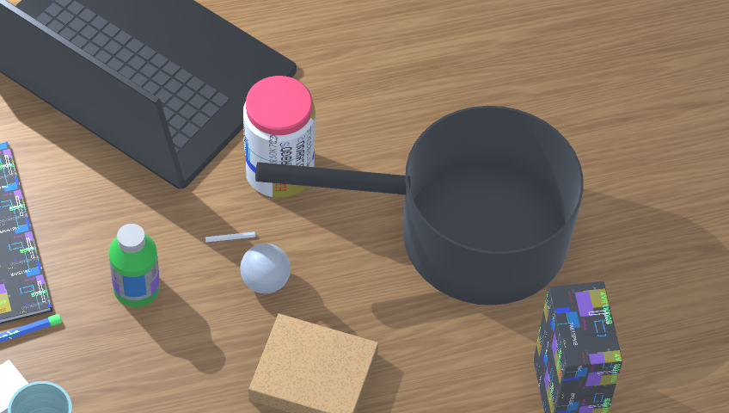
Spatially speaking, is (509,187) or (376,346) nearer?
(376,346)

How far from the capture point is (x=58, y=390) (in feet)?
7.143

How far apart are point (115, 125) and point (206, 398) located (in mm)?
343

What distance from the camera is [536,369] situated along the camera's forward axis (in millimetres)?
2317

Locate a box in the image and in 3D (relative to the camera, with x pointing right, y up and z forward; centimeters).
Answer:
[577, 350], at (22.1, -14.9, 215.8)

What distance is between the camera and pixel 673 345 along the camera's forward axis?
7.711 feet

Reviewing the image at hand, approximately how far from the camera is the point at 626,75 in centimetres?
255.8

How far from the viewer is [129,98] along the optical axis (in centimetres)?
229.2

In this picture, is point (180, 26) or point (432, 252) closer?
point (432, 252)

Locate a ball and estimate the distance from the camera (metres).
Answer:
[265, 268], 2.326 metres

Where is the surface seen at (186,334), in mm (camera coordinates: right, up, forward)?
(-199, -143, 2337)

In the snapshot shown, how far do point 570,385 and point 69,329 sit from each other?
57.0cm

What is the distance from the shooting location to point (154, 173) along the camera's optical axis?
8.046 ft

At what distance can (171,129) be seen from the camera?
8.119 ft

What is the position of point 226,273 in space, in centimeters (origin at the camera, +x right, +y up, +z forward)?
(-15.8, -7.6, 238.3)

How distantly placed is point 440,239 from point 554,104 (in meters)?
0.325

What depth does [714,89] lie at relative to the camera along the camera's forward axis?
2550 millimetres

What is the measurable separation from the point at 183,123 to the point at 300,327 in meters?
0.320

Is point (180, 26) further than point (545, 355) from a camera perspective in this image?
Yes
